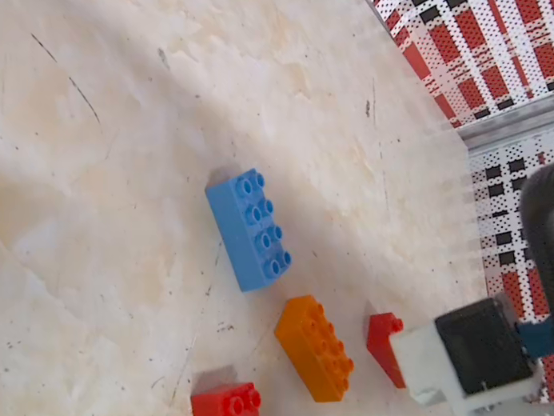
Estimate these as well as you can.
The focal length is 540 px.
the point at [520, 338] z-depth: 21.9 cm
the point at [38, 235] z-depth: 21.4 cm
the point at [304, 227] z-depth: 41.6 cm
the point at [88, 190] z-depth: 24.4 cm
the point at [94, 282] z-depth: 23.4 cm
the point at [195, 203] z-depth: 31.0 cm
